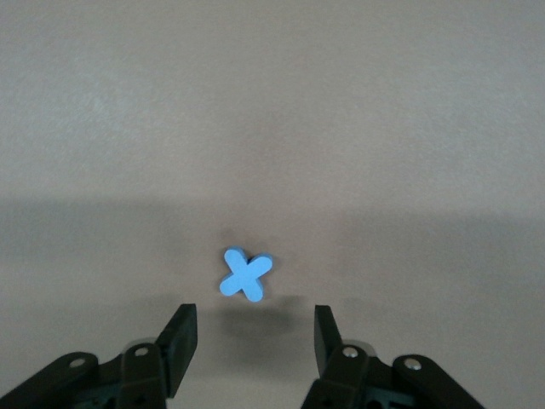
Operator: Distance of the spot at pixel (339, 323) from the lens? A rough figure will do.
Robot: 17 centimetres.
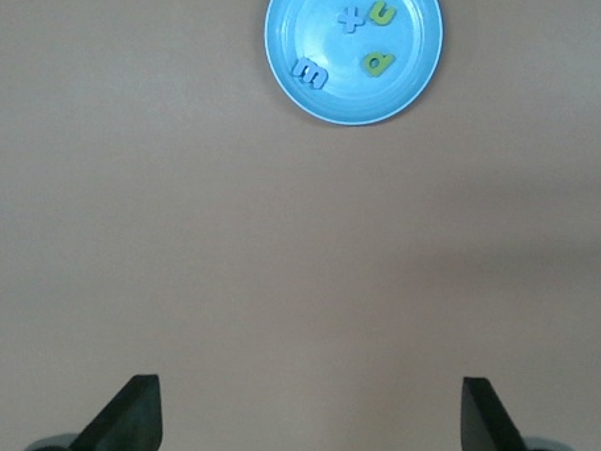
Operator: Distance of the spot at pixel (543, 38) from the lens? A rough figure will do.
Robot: 56 centimetres.
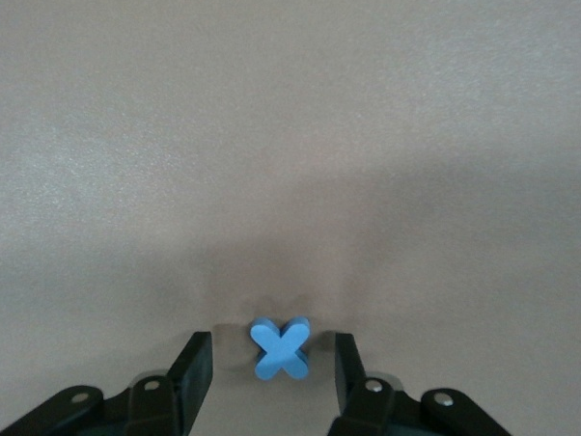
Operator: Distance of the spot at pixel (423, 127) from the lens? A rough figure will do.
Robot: 15 centimetres.
